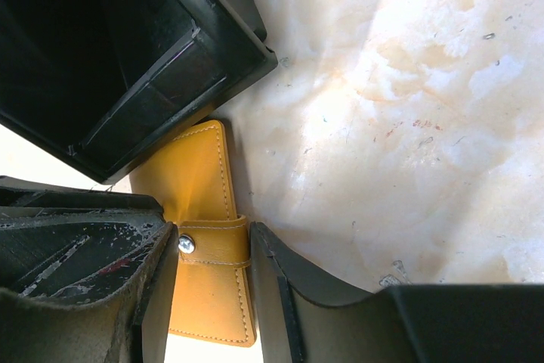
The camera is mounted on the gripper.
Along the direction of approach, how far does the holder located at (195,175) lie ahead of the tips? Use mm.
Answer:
Around 24 millimeters
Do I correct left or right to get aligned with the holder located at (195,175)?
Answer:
Left
